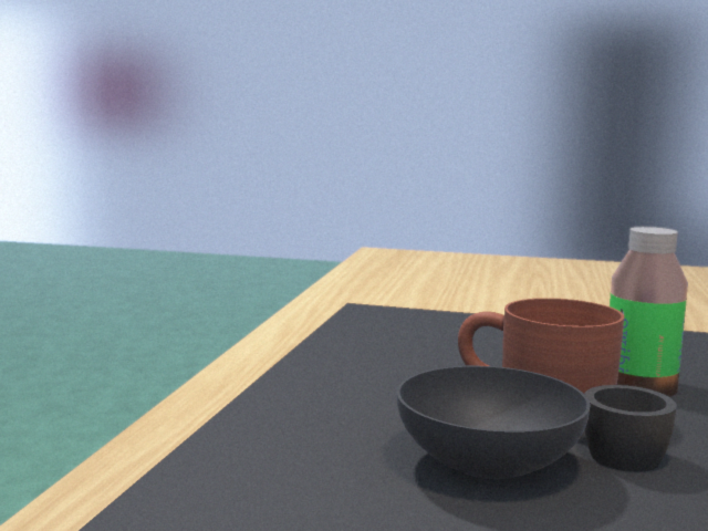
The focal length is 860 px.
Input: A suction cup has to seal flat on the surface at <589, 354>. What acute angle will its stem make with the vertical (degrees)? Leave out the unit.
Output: 89
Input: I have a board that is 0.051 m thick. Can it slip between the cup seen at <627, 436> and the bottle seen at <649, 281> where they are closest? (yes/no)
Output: yes
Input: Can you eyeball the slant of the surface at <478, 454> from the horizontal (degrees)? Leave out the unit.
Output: 65
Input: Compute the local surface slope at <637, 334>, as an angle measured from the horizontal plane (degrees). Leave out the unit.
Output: 90
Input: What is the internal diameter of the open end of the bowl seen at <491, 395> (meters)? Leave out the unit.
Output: 0.098
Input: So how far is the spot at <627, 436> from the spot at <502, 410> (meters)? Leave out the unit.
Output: 0.074
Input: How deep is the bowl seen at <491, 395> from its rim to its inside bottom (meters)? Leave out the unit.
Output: 0.034
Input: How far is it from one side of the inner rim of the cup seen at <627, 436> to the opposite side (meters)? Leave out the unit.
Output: 0.038
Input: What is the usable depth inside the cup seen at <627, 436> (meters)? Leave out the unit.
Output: 0.031
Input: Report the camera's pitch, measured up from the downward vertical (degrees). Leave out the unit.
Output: 79
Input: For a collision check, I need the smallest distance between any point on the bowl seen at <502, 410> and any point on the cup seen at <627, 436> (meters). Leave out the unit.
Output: 0.004
